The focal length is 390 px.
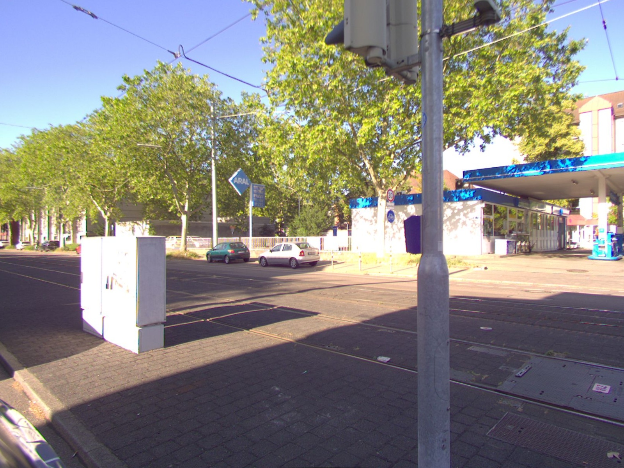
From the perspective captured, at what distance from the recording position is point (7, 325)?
6722mm

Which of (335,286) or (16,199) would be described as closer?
(335,286)

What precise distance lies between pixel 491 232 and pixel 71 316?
23350 millimetres

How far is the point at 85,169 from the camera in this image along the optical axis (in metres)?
39.4

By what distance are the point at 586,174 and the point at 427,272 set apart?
37.1 feet

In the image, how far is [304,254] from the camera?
21116 mm

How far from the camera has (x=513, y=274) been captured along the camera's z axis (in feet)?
50.5

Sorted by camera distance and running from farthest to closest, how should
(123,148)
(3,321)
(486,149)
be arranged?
(123,148), (486,149), (3,321)

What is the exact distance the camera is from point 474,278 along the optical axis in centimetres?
1484

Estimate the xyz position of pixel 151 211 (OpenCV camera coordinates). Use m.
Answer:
(-28.82, -4.00, 71.23)

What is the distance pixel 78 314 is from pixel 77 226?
68.8 m

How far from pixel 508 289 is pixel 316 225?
2109 centimetres

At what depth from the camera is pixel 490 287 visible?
11.8m

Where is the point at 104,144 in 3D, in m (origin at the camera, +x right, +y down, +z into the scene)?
(-14.16, -5.94, 27.22)

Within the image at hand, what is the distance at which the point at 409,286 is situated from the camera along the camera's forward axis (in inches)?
458

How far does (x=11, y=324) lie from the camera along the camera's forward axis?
6745 mm

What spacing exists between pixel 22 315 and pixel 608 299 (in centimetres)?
1218

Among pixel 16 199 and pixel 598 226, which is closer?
pixel 598 226

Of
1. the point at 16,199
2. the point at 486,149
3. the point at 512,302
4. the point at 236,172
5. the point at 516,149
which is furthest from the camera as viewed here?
the point at 16,199

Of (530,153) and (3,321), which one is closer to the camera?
(3,321)

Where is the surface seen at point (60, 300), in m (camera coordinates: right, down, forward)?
(-5.93, 1.52, 9.48)

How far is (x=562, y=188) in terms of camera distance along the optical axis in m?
26.1

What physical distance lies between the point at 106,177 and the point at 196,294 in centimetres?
3340
